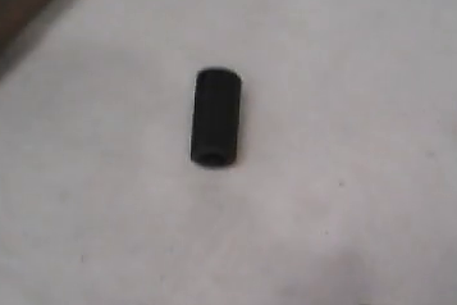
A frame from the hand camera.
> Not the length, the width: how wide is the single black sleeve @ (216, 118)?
2 cm
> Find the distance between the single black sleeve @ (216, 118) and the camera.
24 cm
